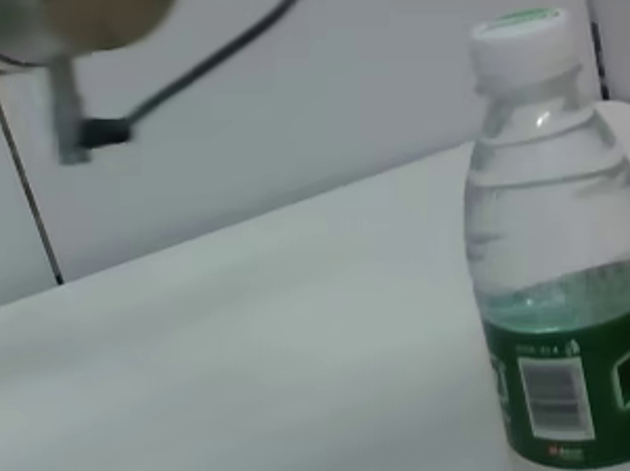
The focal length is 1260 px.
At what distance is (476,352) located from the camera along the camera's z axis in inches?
23.75

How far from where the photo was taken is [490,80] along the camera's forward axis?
0.41 meters

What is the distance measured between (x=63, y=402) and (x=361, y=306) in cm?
16.8

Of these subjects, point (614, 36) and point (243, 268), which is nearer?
point (243, 268)

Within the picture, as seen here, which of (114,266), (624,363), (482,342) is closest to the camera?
(624,363)

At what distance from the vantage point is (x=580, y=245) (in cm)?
41.4

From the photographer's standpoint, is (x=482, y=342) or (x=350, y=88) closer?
(x=482, y=342)

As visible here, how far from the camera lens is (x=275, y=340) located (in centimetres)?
67.1

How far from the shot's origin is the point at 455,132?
910 millimetres

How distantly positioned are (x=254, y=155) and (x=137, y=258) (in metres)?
0.11

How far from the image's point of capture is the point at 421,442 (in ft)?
1.76

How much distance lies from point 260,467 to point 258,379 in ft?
0.29

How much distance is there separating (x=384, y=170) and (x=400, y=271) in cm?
19.5

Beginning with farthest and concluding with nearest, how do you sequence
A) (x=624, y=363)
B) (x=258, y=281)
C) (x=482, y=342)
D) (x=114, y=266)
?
1. (x=114, y=266)
2. (x=258, y=281)
3. (x=482, y=342)
4. (x=624, y=363)

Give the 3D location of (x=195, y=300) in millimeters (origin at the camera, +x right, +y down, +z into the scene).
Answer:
(-71, 39, 754)

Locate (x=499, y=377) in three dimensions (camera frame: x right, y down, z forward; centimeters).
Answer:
(6.4, 5.0, 44.9)

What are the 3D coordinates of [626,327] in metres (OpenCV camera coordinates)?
(0.100, 0.030, 0.421)

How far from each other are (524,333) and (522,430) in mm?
41

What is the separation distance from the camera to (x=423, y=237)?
0.76m

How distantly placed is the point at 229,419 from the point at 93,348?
0.15 meters

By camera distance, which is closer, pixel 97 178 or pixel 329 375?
pixel 329 375

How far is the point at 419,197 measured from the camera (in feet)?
2.71

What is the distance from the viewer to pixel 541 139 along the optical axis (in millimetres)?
413
